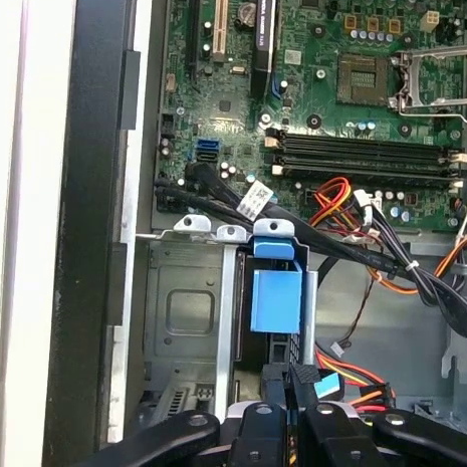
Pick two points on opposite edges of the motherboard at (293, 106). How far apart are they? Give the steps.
True size ≈ 23.2 cm
Opposite edges: (163, 106), (456, 108)
Apparent size = sqrt((456 - 163)^2 + (108 - 106)^2) = 293 px
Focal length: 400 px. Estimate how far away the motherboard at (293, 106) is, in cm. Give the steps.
Depth = focal length * true size / apparent size = 400 * 23.2 / 293 = 31.7 cm
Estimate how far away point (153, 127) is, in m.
0.281
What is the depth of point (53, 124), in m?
0.320
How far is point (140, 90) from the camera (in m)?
0.157
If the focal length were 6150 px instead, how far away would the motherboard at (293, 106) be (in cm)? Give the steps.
Depth = focal length * true size / apparent size = 6150 * 23.2 / 293 = 487.0 cm
